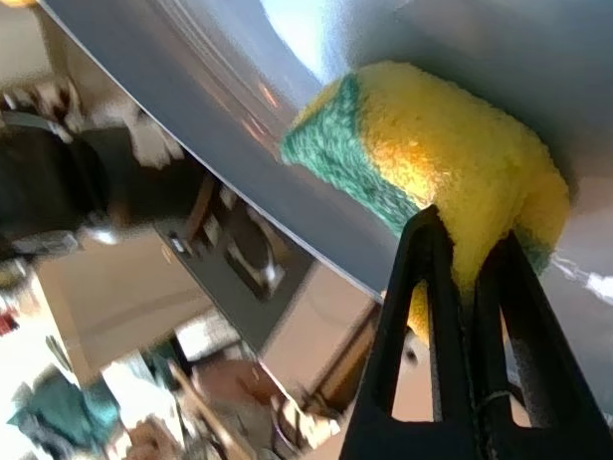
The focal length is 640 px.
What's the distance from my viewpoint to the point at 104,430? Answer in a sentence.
The camera is separated from the point at 104,430 by 4.04 m.
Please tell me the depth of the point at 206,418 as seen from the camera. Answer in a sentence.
The camera sees the point at 206,418 at a depth of 1.89 m.
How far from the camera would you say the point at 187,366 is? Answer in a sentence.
Measured from the camera, the point at 187,366 is 2.03 m away.
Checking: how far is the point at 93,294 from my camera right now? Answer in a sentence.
Measured from the camera, the point at 93,294 is 1.57 m away.
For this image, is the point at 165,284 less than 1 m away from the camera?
Nope.
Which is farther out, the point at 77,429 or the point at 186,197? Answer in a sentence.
Between the point at 77,429 and the point at 186,197, the more distant from the lens is the point at 77,429.
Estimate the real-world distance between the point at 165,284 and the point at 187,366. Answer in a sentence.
Measured point to point, the point at 165,284 and the point at 187,366 are 0.45 m apart.
